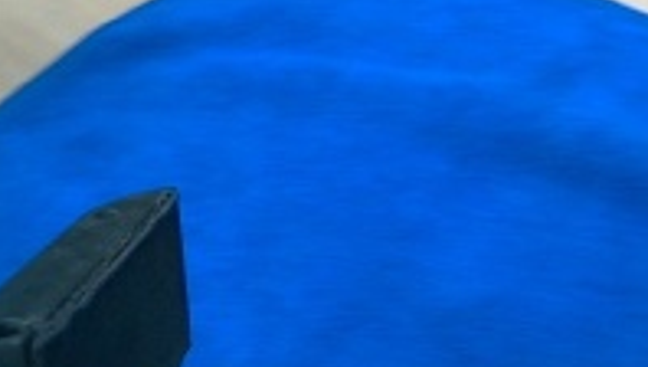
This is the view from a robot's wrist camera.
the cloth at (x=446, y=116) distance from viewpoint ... 0.212 m.
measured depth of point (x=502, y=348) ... 0.161 m.
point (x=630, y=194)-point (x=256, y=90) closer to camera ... Point (x=630, y=194).
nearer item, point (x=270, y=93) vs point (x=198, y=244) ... Point (x=198, y=244).
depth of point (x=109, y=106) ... 0.248 m.
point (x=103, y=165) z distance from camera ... 0.230 m.
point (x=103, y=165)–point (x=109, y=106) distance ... 0.027 m.
